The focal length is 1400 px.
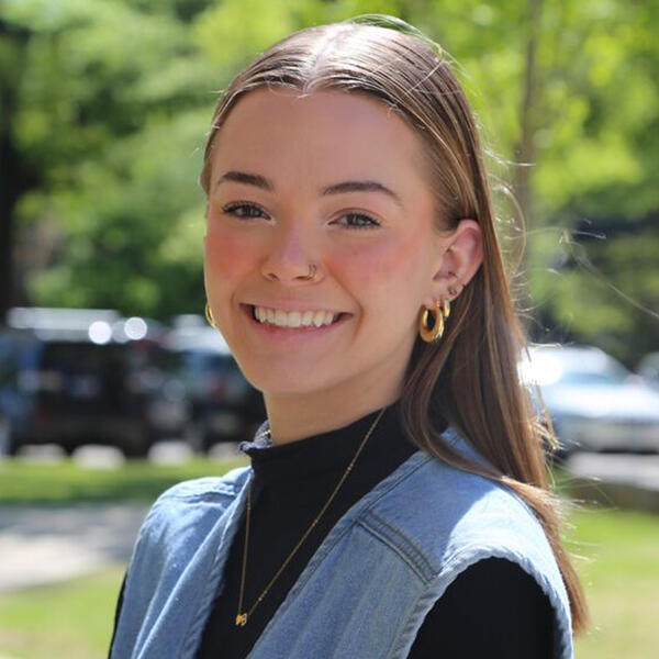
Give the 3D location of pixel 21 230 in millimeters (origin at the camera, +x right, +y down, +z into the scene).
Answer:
(-9225, -2976, 42000)

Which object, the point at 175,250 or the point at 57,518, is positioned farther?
the point at 175,250

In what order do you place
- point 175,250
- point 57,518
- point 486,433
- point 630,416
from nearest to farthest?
point 486,433 → point 57,518 → point 630,416 → point 175,250

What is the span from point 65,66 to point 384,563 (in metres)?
21.6

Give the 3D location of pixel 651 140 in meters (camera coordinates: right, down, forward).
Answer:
(3.87, -2.28, 16.84)

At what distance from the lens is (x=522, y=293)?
239 cm

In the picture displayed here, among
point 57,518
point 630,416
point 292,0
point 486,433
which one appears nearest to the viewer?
point 486,433

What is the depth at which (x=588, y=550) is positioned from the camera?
9.77 m

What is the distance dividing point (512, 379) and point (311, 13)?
681cm

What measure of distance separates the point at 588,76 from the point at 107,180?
667 inches

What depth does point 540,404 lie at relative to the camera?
2.22 metres

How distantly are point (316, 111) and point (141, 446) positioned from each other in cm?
1907

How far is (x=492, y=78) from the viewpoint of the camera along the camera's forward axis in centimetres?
921

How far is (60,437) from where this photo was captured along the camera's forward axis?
20.2 m

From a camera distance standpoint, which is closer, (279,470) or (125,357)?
(279,470)

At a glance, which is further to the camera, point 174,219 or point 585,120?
point 174,219

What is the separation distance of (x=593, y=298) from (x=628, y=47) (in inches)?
1051

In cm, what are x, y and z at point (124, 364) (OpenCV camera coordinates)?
(-305, 52, 2089)

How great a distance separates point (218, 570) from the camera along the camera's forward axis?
6.46 feet

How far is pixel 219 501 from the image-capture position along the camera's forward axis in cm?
216

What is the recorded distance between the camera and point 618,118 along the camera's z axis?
1342cm

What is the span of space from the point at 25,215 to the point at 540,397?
2798cm

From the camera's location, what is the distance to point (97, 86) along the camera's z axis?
22.2 m
